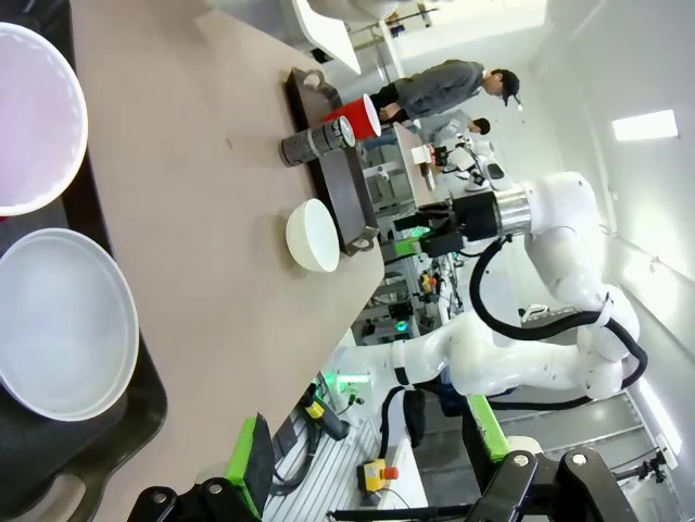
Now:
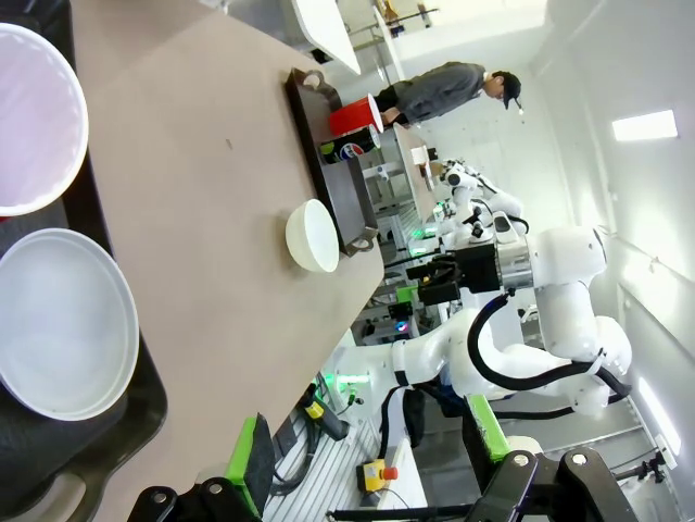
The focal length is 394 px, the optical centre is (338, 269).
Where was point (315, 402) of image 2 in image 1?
[315, 402]
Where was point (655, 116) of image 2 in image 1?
[655, 116]
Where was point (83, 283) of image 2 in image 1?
[82, 283]
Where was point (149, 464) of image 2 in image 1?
[149, 465]
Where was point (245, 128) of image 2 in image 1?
[246, 128]
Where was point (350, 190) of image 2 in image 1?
[350, 190]
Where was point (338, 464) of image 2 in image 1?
[338, 464]
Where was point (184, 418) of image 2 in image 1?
[184, 418]
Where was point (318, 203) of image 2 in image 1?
[319, 203]
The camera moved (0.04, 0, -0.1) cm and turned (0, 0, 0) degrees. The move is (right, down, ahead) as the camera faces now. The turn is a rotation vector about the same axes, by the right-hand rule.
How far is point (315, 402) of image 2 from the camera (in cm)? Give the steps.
Match in image 1: (315, 402)
Lens distortion: small
Corrected for the turn = (315, 402) rotated by (0, 0, 0) degrees = (315, 402)
Shift in x = 315 - 315 = 0 px, too small to triangulate
Depth by eye ≈ 82.5 cm
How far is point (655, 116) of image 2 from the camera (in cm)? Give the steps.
Match in image 1: (655, 116)
Lens distortion: too large to triangulate
Depth by eye ≈ 215.3 cm
